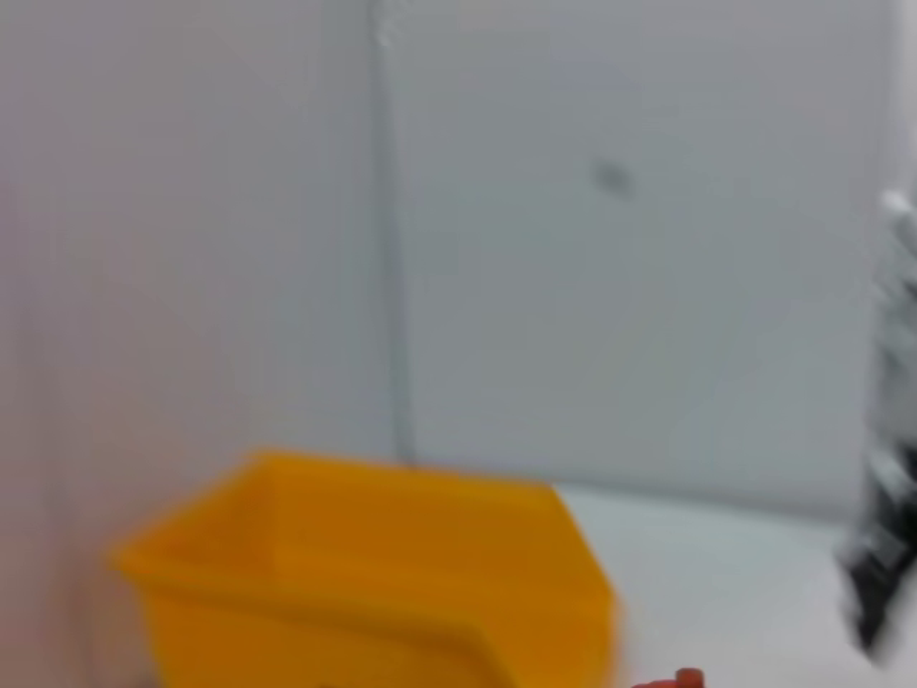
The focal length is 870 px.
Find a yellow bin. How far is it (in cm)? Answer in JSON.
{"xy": [373, 579], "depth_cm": 50.5}
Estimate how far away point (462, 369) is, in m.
0.781
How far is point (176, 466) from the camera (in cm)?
53.4
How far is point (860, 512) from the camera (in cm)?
70.4
